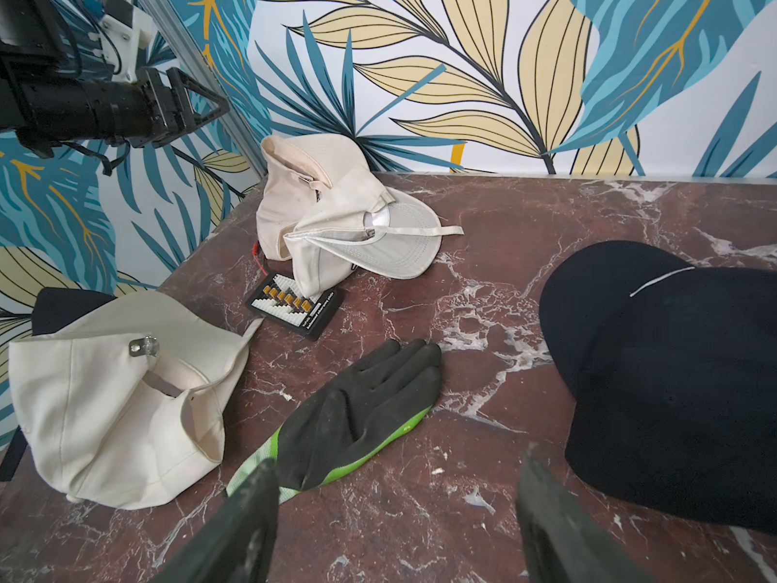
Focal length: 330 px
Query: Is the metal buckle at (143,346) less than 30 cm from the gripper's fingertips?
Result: no
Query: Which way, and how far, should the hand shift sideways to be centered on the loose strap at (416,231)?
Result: 2.6 cm to the right
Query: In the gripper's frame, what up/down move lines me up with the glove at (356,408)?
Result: 16.7 cm down
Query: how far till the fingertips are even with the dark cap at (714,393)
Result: approx. 7.2 cm
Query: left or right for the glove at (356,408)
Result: left
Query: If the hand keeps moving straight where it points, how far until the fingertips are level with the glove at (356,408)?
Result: approx. 18.6 cm
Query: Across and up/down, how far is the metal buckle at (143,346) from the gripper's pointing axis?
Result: 27.5 cm to the left and 12.3 cm down
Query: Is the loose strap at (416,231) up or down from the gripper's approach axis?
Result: down
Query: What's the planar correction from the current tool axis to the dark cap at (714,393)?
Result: 17.1 cm to the right and 3.9 cm down
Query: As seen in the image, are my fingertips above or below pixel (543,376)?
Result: below
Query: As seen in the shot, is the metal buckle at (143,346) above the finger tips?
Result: yes
